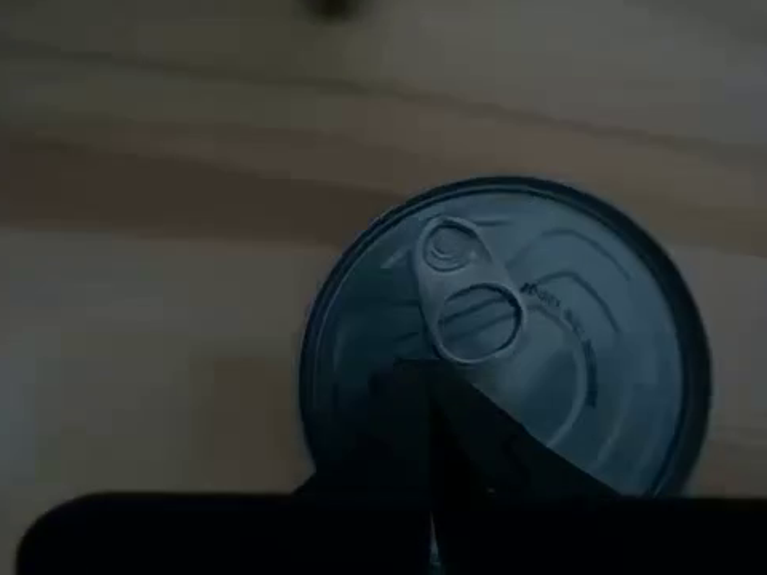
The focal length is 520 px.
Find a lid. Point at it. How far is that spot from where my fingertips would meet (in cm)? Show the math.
Where the fingertips would meet: at (418, 377), depth ≈ 10.9 cm
Lid: at (504, 278), depth ≈ 13.3 cm
Ahead = object depth - fingertip depth = 13.3 - 10.9 = 2.4 cm
Right of the fingertips ≈ 2.4 cm
Down from the fingertips ≈ -2.1 cm
Straight-line distance = √(ahead² + right² + down²) = √(2.4² + 2.4² + (-2.1)²) = 4.0 cm
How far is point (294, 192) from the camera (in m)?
0.137
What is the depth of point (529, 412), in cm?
12.9
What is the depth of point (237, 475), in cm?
13.6
